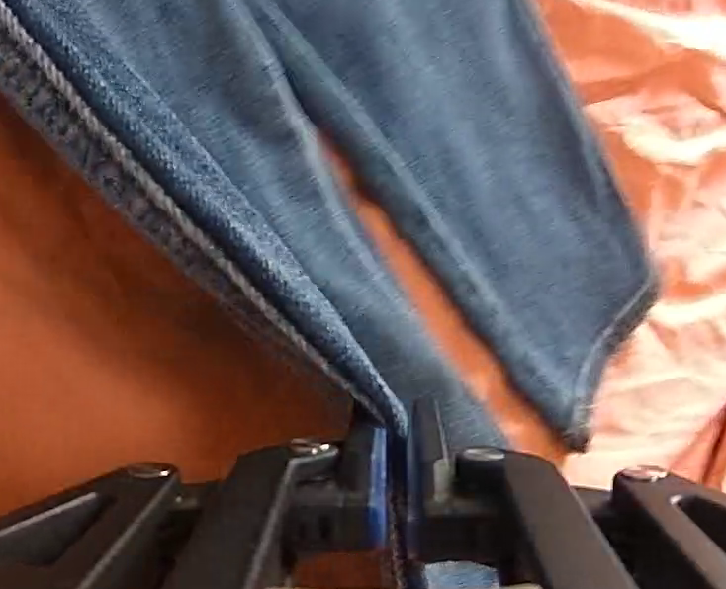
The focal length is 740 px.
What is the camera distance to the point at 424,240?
1.037ft

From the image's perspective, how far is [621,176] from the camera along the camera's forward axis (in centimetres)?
44.2

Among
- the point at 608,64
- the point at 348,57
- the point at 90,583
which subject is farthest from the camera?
the point at 608,64

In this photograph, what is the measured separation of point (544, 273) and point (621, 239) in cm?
7.9

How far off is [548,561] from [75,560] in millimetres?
48

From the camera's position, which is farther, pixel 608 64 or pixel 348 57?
pixel 608 64

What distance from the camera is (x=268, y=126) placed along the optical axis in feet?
0.870

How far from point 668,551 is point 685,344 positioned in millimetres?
407

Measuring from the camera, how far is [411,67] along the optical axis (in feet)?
1.099

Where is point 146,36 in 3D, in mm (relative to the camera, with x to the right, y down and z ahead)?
(-78, -90, 240)

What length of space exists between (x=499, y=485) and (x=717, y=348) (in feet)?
1.366

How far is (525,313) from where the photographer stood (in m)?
0.356

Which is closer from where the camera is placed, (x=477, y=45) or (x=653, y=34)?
(x=477, y=45)

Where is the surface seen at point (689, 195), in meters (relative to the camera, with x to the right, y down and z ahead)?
(0.237, -0.070, 0.493)

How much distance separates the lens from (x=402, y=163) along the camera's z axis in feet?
1.048

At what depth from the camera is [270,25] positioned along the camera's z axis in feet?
0.951

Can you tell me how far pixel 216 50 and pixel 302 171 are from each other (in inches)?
2.19

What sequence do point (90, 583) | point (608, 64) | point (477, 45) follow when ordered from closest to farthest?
point (90, 583) → point (477, 45) → point (608, 64)

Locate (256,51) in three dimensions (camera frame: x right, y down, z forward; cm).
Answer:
(-4.1, -9.1, 26.4)

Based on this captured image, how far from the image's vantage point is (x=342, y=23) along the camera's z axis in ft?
1.031

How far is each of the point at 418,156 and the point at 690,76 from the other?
30.4 centimetres

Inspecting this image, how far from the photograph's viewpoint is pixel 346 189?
306 millimetres

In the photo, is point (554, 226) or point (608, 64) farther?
point (608, 64)
